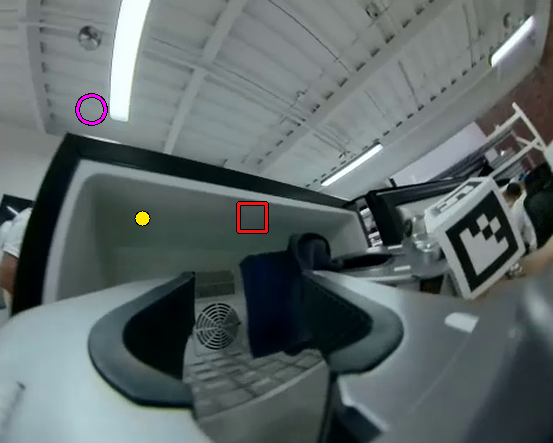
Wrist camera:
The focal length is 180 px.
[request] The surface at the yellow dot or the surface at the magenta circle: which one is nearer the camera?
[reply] The surface at the yellow dot is closest.
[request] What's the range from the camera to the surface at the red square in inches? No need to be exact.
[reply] Approximately 8 inches.
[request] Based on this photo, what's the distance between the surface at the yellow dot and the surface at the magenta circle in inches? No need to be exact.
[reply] Around 97 inches.
